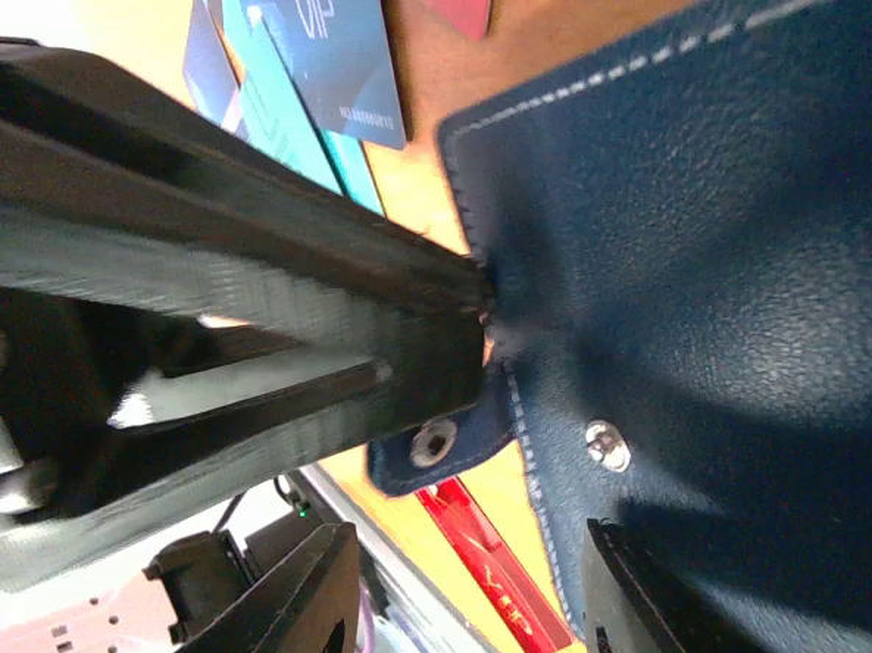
To point right at the blue VIP card at column 331, row 43, I need to shift thirty-four millimetres left and seventy-eight millimetres up.
The distance between the lens and the blue VIP card at column 331, row 43 is one hundred thirty-eight millimetres.
